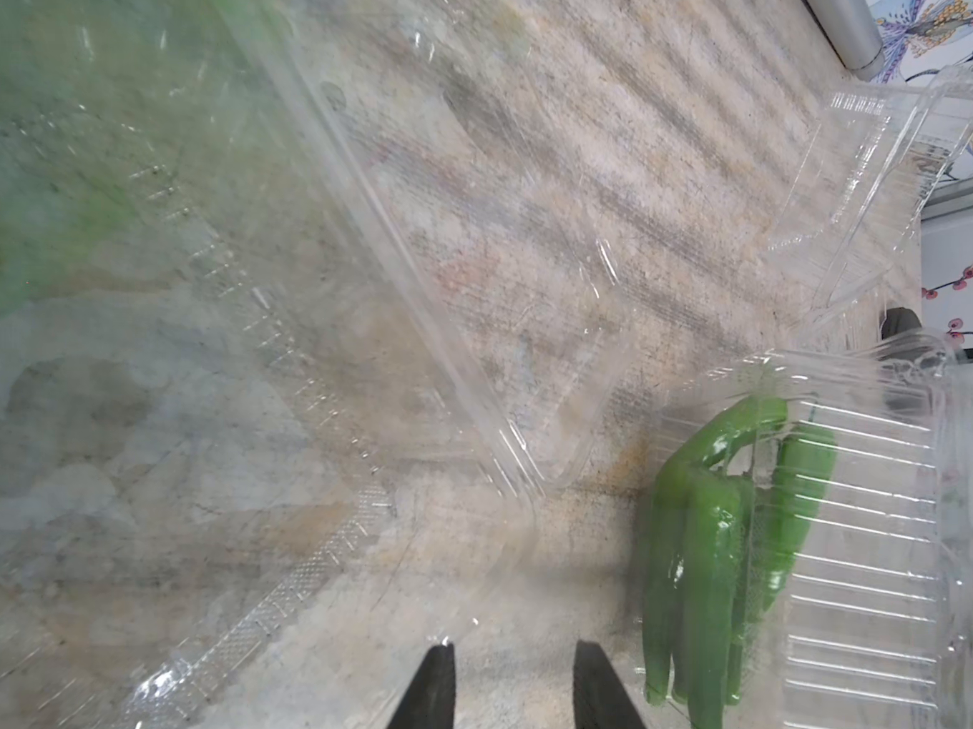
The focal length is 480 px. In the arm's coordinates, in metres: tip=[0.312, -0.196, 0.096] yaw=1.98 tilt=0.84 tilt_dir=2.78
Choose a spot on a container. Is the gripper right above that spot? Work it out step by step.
Container: pixel (183, 461)
Where the gripper would land: (361, 582)
Offset right in the image ≈ -0.052 m
Offset up in the image ≈ 0.039 m
Image right, in the arm's axes = (cos(yaw), sin(yaw)) = (cos(1.98), sin(1.98)) = (-0.398, 0.917)
Image up, in the arm's axes = (-sin(yaw), cos(yaw)) = (-0.917, -0.398)
Move = offset right · image right + offset up · image up = -0.052 · (-0.398, 0.917) + 0.039 · (-0.917, -0.398) = (-0.015, -0.063) m
Target = tip + move = (0.312, -0.196) + (-0.015, -0.063) = (0.297, -0.259) m
Distance to move = √((-0.015)² + (-0.063)²) = 0.065 m
Lined up (within 0.02 m)? 0.065 ≥ 0.02, so no
